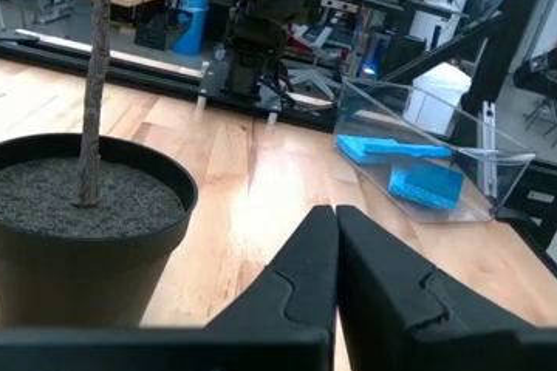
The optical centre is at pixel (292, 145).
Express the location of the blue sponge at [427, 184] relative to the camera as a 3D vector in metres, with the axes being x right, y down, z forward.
0.164, 0.047, 0.604
